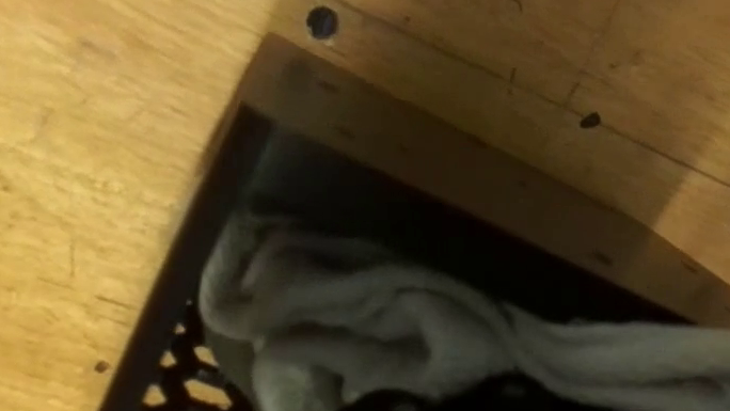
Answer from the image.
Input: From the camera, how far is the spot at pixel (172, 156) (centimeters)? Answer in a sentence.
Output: The spot at pixel (172, 156) appears at a camera distance of 24.4 cm.
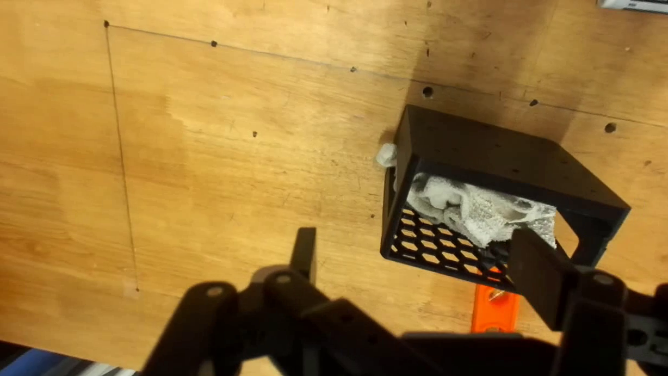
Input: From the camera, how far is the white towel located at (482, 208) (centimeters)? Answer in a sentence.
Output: The white towel located at (482, 208) appears at a camera distance of 27.4 cm.
